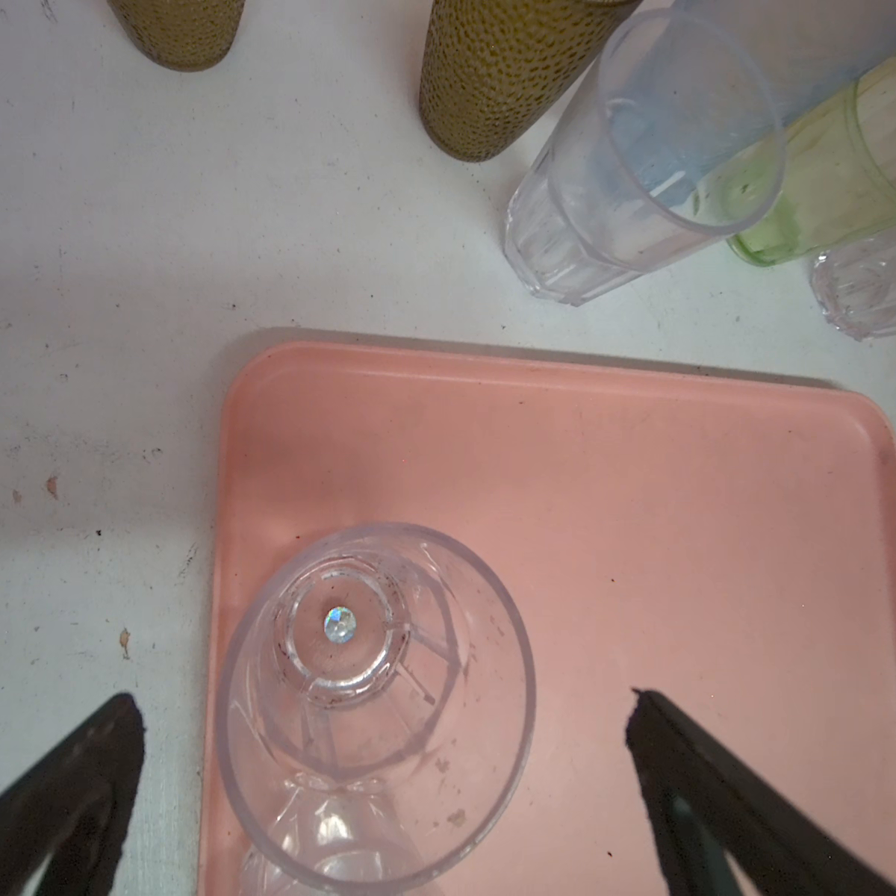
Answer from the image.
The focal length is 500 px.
To grab the dimpled olive-brown tumbler located at [508, 51], do I steer left or right? Answer in a sentence.
The dimpled olive-brown tumbler located at [508, 51] is positioned to the gripper's right.
Lateral shift needed to align the end effector with the pink tray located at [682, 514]? (Unit: cm) Answer in a sentence.
Taken left-right from the claw, the pink tray is located 15.8cm right.
I need the approach-axis distance from the fingertips to the dimpled olive-brown tumbler located at [508, 51]. (Unit: cm) Answer in a sentence.
Only counting the approach direction, the dimpled olive-brown tumbler located at [508, 51] is forward of the fingertip plane by 17.0cm.
I need the approach-axis distance from the fingertips to the pink tray. (Unit: cm) Answer in a sentence.
For the fingertips to be even with the pink tray, the arm must advance 15.6cm.
